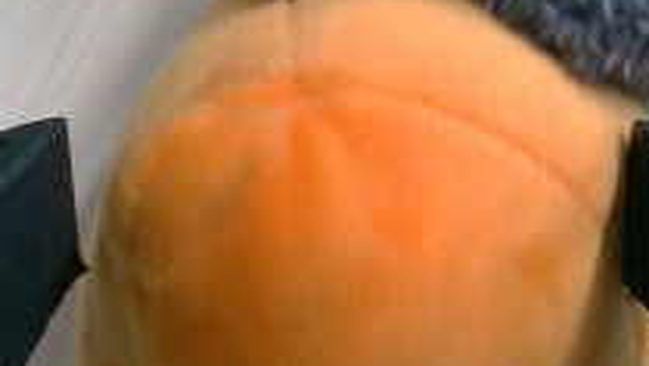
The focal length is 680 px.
How far away does the point at (7, 212) sit from the point where this was shot? The z-distance from the camera to the point at (7, 212) is 7.5 cm.
From the viewpoint of this shot, is the orange plush at (358, 249) under 10 cm away? Yes.
From where this photo was taken, how far away is the point at (569, 147)? The estimated depth of the point at (569, 147) from the camera is 8.5 cm.
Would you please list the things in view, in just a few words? Orange plush item, dark gripper jaws, grey fuzzy material, pale surface.
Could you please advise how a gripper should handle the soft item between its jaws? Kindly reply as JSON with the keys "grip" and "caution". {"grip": "Close the jaws slowly and evenly on both sides, using gentle force", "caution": "The soft surface may squash, so avoid pinching or pulling at the seams"}
Between the point at (7, 212) and the orange plush at (358, 249), how far is it? The Euclidean distance from the orange plush at (358, 249) to the point at (7, 212) measures 4.0 cm.
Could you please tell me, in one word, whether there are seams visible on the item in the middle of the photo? Yes
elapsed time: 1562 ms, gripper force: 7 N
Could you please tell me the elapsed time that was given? The elapsed time given was 1562 ms.
